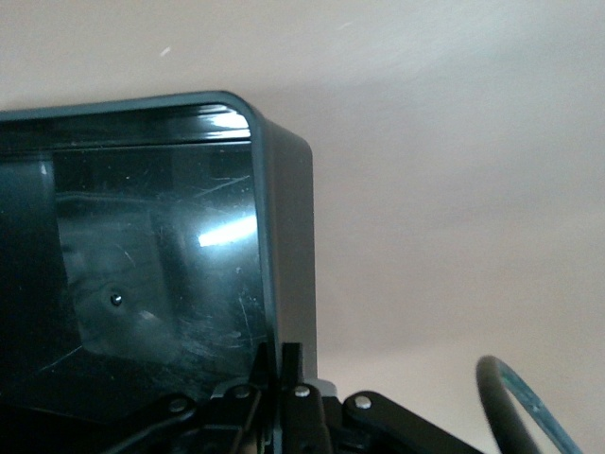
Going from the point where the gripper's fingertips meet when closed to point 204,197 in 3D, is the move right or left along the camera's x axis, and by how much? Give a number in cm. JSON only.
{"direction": "left", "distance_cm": 5.0}

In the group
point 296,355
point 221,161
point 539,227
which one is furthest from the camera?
point 539,227

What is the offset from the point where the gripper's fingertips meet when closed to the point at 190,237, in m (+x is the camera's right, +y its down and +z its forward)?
(-0.061, -0.054, 0.067)

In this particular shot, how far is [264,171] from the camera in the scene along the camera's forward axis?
0.398 feet

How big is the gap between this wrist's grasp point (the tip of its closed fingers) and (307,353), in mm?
25

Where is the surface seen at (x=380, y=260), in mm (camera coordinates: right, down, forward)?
(69, 29, 332)

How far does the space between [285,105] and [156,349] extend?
20.7 cm

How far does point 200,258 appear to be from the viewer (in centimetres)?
23.2

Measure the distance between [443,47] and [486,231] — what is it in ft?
0.518

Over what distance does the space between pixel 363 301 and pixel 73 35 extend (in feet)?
1.054

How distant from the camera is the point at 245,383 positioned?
0.125 m

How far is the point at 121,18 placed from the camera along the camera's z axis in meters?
0.268

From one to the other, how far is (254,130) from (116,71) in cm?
22.2

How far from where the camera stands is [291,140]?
5.93 inches

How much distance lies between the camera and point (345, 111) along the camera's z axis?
290 millimetres

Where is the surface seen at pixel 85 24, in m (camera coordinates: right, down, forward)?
(-0.164, -0.152, 0.270)

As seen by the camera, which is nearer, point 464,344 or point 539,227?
point 539,227

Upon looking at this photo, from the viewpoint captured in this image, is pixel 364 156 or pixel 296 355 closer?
pixel 296 355

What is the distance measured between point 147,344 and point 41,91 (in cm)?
21.6

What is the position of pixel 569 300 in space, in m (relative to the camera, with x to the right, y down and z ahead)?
(0.253, 0.069, 0.346)

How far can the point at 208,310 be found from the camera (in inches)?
9.43

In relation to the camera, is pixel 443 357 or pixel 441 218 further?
pixel 443 357

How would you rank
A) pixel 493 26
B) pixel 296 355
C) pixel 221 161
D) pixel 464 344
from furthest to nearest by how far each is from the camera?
pixel 464 344 → pixel 493 26 → pixel 221 161 → pixel 296 355

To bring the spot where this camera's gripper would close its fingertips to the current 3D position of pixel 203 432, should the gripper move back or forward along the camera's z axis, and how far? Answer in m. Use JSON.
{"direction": "back", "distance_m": 0.071}

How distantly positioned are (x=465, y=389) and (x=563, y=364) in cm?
10.1

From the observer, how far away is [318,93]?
28.5cm

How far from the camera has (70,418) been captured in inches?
10.77
